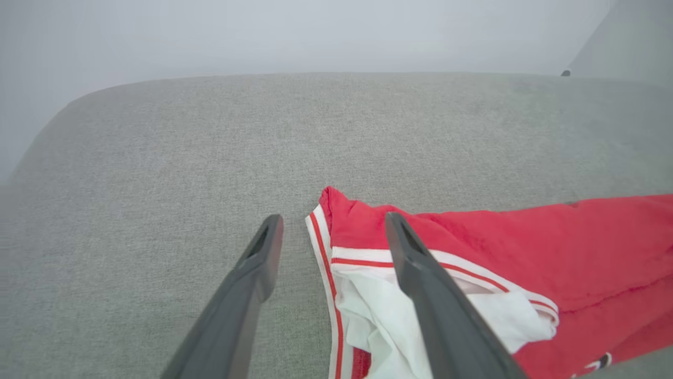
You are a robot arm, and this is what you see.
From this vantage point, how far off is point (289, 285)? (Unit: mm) 199 mm.
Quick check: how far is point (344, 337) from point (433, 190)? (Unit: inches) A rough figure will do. 6 in.
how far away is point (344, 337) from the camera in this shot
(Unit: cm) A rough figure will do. 18 cm.
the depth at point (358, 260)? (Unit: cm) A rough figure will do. 19 cm.
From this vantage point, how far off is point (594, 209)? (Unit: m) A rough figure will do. 0.24 m.
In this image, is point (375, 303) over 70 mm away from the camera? Yes.
